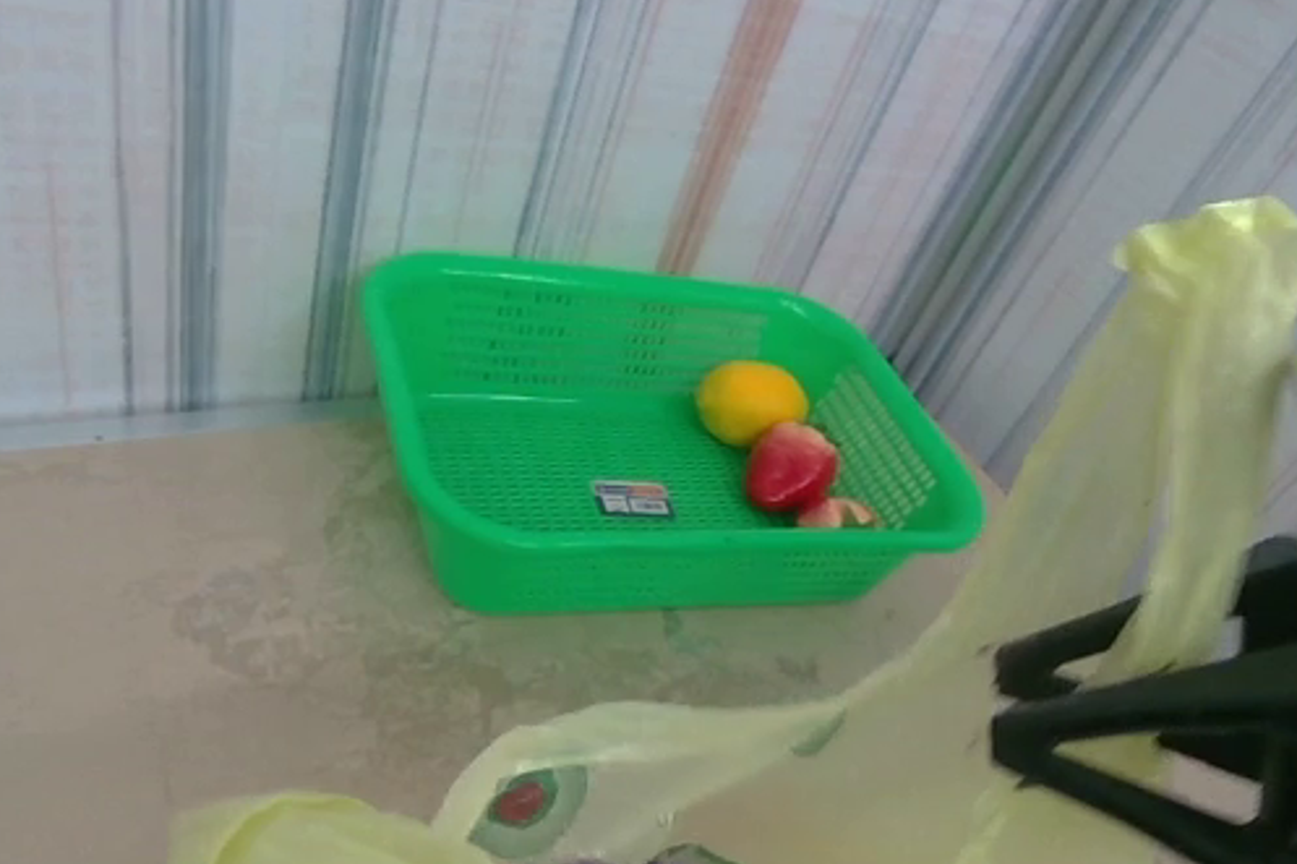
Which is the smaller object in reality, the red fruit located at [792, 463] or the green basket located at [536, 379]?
the red fruit

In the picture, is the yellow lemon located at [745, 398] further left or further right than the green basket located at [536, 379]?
right

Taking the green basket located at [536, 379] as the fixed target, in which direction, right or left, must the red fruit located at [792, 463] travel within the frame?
left

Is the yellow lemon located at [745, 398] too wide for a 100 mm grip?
no

